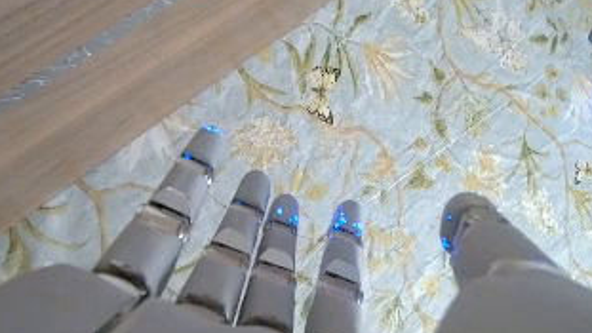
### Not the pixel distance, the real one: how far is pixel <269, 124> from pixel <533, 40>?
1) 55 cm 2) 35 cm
1

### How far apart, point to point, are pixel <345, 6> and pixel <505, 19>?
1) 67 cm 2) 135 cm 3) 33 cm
3

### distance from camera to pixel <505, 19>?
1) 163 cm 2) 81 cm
2

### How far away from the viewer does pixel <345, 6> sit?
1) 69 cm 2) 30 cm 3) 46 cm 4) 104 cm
1

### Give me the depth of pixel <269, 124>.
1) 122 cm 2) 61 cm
2

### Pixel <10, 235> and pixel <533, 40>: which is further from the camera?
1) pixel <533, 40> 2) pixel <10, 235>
1

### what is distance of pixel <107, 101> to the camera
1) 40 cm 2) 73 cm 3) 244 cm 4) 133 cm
1

